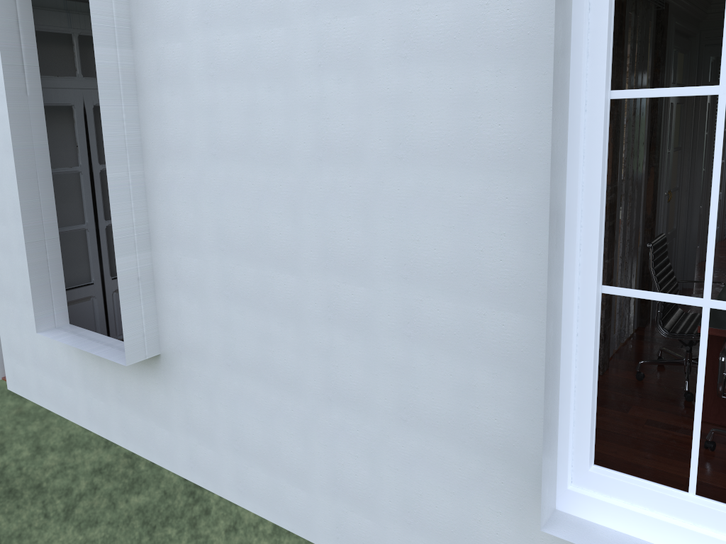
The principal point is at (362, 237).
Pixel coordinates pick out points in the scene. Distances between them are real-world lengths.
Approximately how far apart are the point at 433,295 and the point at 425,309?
0.07m

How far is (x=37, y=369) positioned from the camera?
4348 millimetres

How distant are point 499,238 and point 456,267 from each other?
20cm

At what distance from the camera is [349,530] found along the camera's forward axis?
9.00 feet

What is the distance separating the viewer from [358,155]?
2378mm

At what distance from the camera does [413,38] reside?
215 cm

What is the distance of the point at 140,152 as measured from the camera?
126 inches

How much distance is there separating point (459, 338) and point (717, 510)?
0.90 meters

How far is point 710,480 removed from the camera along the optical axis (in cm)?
328

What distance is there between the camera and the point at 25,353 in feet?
14.5

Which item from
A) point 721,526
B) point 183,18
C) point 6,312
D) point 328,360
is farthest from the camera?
point 6,312

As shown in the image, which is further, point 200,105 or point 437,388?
point 200,105

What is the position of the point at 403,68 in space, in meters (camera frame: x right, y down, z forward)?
(0.14, -0.59, 2.20)

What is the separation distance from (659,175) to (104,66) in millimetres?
4598

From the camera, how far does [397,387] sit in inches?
96.4

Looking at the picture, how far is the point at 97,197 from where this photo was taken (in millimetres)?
4766

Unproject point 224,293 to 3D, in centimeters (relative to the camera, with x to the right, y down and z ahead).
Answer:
(-66, 27, 299)

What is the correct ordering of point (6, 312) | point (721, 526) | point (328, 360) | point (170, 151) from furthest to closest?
point (6, 312) > point (170, 151) > point (328, 360) > point (721, 526)

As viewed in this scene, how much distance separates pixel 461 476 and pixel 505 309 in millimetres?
692

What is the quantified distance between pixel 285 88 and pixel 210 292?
1.09 meters

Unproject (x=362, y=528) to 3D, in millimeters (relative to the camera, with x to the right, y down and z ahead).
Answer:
(-2, 1249, 2691)

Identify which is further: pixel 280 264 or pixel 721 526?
pixel 280 264

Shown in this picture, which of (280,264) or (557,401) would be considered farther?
(280,264)
